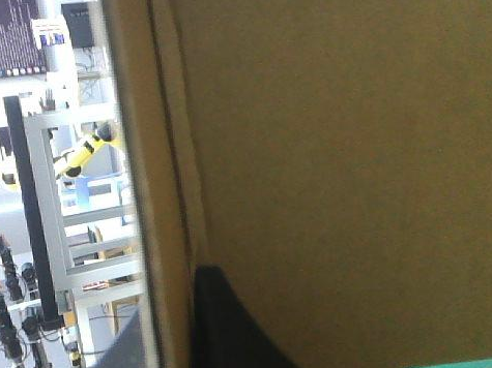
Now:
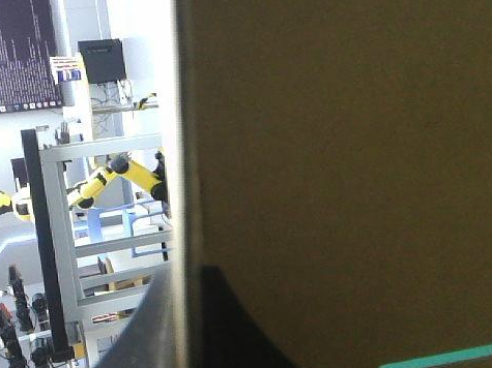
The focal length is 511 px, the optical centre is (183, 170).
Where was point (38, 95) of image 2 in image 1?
[21, 61]
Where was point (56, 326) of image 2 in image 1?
[46, 295]
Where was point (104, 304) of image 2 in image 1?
[94, 273]
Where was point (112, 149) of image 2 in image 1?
[99, 116]
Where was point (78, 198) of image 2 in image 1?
[65, 167]
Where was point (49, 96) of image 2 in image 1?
[32, 62]
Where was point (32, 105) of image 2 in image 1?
[15, 72]
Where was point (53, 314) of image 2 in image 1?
[42, 283]
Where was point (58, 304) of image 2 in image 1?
[47, 273]
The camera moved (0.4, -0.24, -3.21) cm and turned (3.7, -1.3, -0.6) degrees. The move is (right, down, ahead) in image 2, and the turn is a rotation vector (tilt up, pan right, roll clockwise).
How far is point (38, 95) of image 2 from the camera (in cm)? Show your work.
Match in image 1: (21, 61)
Lens distortion: small
Corrected for the turn = (21, 61) rotated by (-3.7, 1.3, 0.6) degrees = (36, 94)
Disparity in x = 36 - 38 = -2 px, too small to triangulate
Depth by eye ~ 437.9 cm
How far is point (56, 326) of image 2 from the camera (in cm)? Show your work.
Match in image 1: (46, 295)
Lens distortion: small
Corrected for the turn = (46, 295) rotated by (-3.7, 1.3, 0.6) degrees = (55, 328)
Disparity in y = 328 - 326 = 2 px, too small to triangulate
Depth by eye ~ 154.4 cm
